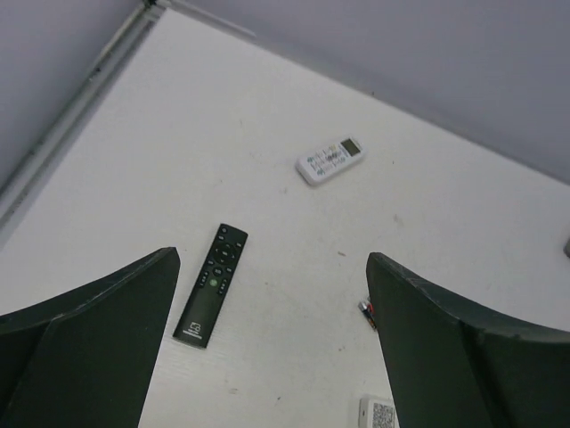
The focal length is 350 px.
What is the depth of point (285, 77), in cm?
63.0
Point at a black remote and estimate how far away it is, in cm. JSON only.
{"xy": [197, 323], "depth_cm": 39.0}
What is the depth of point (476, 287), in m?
0.556
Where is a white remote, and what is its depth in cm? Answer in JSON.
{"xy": [321, 164], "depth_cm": 53.9}
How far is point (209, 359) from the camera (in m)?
0.389
